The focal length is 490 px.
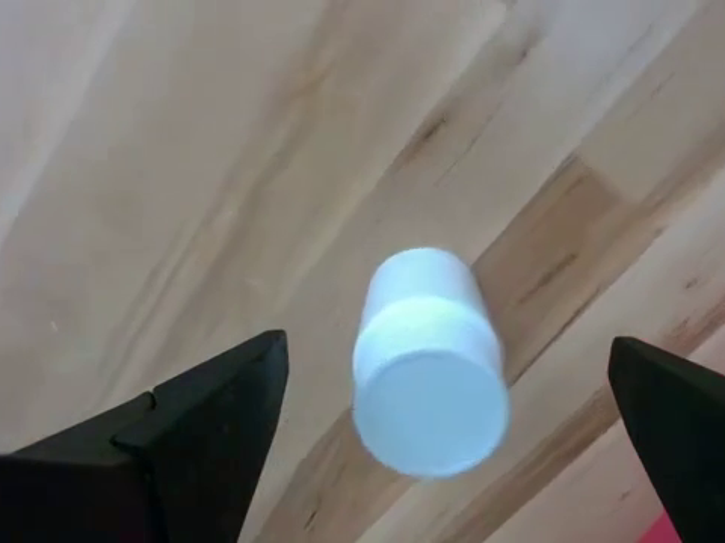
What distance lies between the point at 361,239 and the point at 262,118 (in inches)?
1.98

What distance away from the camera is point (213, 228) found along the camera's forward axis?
0.571ft

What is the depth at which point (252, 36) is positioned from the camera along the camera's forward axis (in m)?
0.153

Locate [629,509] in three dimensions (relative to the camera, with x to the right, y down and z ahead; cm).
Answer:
(11.4, 10.2, 19.7)

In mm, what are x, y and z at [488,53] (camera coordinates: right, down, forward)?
(39, -67, 148)

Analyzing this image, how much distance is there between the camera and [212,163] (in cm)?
16.7

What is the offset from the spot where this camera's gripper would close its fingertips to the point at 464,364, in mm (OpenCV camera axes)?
(1, 0, -3)

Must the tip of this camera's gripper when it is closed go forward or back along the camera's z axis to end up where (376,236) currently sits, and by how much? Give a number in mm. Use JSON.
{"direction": "forward", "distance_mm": 62}

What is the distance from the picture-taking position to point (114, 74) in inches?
6.33

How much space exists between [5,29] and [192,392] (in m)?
0.149

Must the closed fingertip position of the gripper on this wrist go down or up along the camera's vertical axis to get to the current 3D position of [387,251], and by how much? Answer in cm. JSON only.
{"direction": "up", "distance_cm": 2.7}

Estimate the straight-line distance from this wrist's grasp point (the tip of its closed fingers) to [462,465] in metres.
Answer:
0.026

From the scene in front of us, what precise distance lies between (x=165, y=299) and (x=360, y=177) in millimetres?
84

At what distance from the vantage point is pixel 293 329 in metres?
0.184

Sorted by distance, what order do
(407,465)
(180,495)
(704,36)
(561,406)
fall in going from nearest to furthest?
(180,495)
(407,465)
(704,36)
(561,406)

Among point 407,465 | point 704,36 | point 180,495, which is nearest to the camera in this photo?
point 180,495

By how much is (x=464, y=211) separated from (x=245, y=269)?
0.079 metres

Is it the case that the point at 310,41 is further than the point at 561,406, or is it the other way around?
the point at 561,406

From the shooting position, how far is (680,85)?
0.144 m

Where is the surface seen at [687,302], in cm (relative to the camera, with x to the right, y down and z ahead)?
(11.8, 1.1, 16.6)

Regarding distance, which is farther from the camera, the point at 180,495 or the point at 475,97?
the point at 475,97

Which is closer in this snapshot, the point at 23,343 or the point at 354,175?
the point at 354,175

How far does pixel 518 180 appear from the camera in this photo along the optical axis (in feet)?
0.521

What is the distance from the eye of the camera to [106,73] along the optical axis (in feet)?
0.529

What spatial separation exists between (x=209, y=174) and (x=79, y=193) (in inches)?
1.79

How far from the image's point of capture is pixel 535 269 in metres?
0.168

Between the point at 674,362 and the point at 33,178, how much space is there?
0.195 metres
